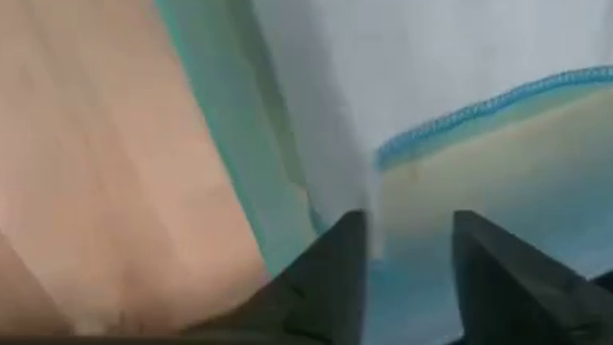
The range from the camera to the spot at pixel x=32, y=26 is 5.2 in.
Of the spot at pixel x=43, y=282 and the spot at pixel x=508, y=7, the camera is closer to the spot at pixel x=508, y=7.
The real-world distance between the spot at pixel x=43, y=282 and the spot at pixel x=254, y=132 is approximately 3.2 in.
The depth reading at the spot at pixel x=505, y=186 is 7.0 in.
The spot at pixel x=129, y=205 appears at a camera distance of 6.4 in.
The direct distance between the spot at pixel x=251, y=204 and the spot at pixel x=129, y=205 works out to 1.4 in.
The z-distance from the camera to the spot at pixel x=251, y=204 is 6.7 in.
